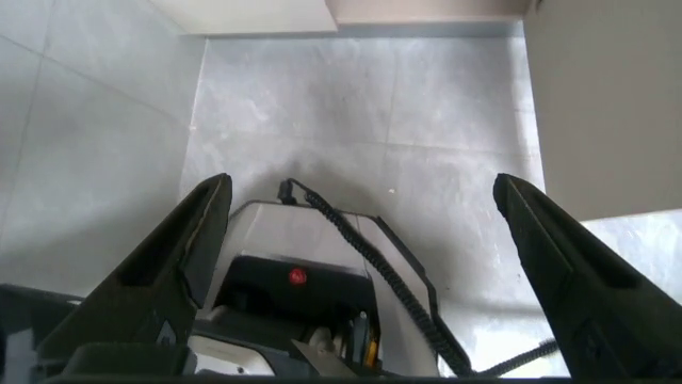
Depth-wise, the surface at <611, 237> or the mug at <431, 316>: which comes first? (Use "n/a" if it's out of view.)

n/a

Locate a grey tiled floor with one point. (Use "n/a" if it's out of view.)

<352, 107>

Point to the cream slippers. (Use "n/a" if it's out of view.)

n/a

